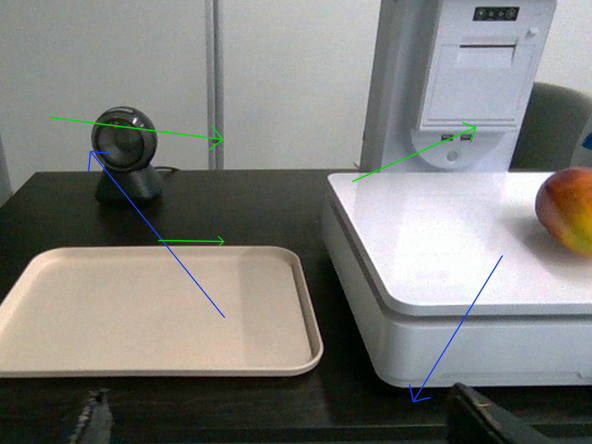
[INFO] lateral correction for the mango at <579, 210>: 26.3 cm to the right
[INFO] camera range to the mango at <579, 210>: 39.2 cm
